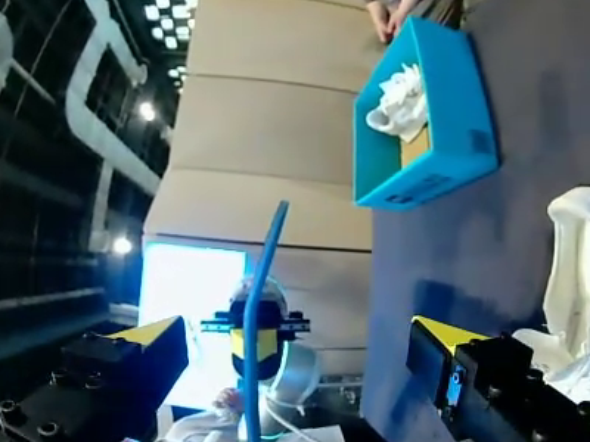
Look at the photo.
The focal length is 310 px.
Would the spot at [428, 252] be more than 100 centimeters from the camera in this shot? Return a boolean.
false

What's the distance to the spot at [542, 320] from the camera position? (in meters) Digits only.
0.31

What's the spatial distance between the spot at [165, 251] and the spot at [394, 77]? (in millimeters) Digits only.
1658

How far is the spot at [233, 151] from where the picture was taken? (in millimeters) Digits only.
2374

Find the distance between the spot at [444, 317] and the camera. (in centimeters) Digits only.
56

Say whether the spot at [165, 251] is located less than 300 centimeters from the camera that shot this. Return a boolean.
true

